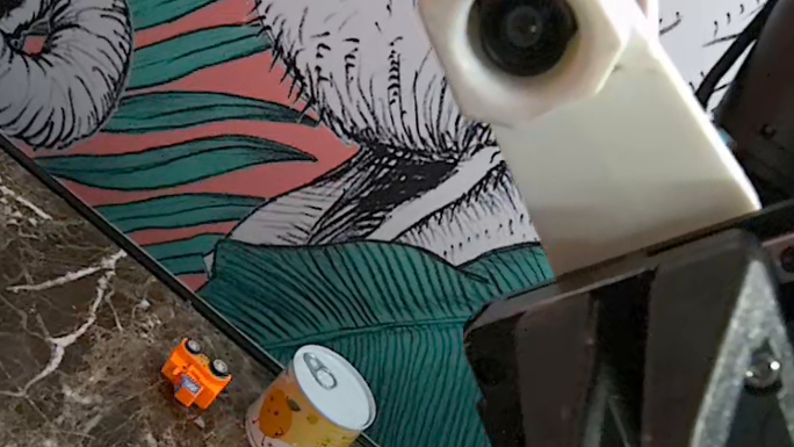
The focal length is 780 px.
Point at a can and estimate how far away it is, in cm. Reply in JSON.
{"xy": [310, 417], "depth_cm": 55.7}
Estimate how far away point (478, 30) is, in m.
0.15
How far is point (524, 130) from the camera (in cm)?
17.4
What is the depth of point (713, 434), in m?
0.13
